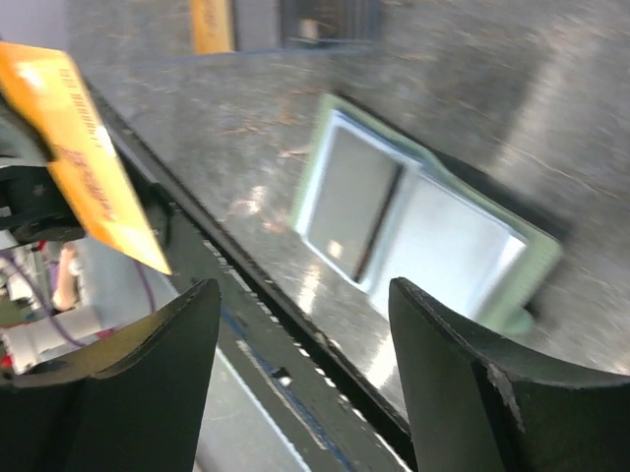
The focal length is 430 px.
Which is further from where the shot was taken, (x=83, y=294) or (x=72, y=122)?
(x=83, y=294)

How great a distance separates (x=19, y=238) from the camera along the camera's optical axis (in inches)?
17.02

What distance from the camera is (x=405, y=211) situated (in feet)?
0.751

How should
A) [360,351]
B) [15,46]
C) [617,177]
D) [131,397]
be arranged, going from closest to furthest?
[131,397]
[15,46]
[617,177]
[360,351]

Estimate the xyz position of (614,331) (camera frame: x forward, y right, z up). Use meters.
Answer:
(0.182, 0.128, -0.041)

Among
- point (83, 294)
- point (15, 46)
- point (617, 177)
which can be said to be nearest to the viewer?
point (15, 46)

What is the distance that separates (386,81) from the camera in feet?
0.762

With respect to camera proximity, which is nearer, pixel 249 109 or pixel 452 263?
pixel 452 263

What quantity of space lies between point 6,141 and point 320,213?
175 millimetres

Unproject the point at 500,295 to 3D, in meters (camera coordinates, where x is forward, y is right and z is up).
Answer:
(0.212, 0.092, -0.030)

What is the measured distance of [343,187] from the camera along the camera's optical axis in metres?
0.261

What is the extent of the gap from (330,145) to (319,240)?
65 mm

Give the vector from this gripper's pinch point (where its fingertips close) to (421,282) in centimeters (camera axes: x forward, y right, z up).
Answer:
(8.4, 6.2, -0.8)

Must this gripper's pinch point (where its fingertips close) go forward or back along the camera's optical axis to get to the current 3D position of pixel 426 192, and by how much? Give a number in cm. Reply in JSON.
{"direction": "forward", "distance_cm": 6.6}

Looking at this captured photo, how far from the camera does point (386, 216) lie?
241mm

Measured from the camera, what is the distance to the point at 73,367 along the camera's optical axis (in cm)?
7.3

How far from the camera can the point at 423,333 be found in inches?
4.20

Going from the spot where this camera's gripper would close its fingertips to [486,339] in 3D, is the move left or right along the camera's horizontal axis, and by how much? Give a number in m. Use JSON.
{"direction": "right", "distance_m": 0.040}

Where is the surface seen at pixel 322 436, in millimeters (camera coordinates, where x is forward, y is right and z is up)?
(366, 6, -173)

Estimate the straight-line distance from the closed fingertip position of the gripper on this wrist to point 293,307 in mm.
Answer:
211

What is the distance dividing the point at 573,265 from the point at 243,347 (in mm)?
316

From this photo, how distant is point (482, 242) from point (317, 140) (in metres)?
0.132

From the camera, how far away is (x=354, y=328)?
0.305 meters

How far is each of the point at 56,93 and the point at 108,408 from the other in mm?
105

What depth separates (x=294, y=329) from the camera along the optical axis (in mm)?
365

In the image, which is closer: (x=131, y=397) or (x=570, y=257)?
(x=131, y=397)
